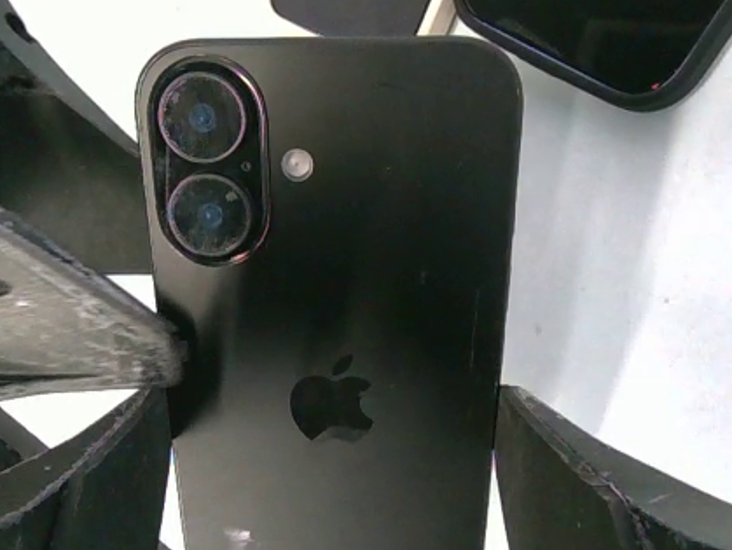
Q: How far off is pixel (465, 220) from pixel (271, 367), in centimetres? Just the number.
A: 4.9
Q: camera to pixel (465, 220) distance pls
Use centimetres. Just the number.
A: 13.3
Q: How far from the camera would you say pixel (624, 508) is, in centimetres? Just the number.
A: 8.2
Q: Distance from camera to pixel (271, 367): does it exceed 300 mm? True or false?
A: false
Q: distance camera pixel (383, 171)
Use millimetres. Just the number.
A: 130
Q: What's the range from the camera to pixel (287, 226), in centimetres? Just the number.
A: 13.2
